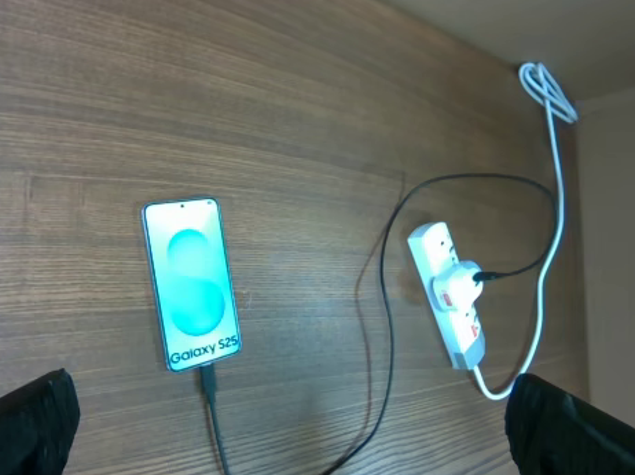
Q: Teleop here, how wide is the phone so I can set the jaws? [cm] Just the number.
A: 6.8
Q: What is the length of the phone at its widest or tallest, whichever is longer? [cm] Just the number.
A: 14.3
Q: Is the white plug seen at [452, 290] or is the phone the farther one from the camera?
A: white plug
